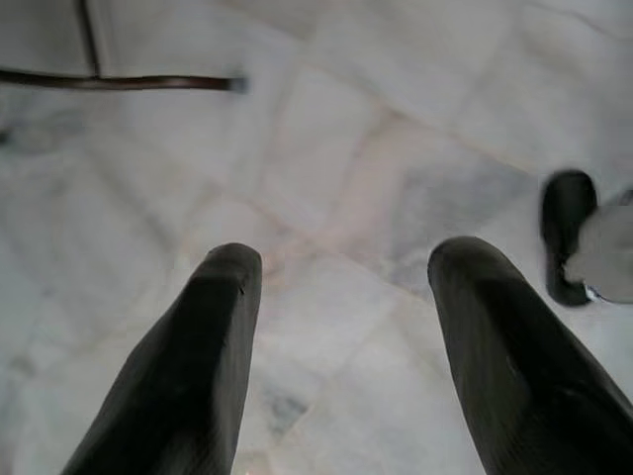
1. Tell me the depth offset from the spot at (372,353) to the spot at (84,259). Round it. Spell it out.
Twenty-one centimetres
2. Can you estimate how far the spot at (376,211) is from the spot at (384,333)? Round it. Spell it out.
Twenty centimetres
3. Give me the range from the camera to the spot at (330,448). Round it. Spell it out.
Seventy-two centimetres
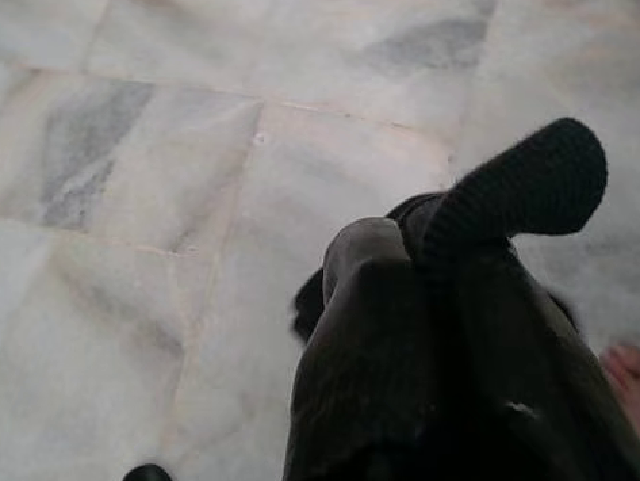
4. Can you estimate how far the spot at (353,186) is from the spot at (268,113)? Round it. Spell it out.
Seventeen centimetres
5. Give me the range from the camera to the spot at (29,118). Round it. Spell it out.
Eighty-four centimetres
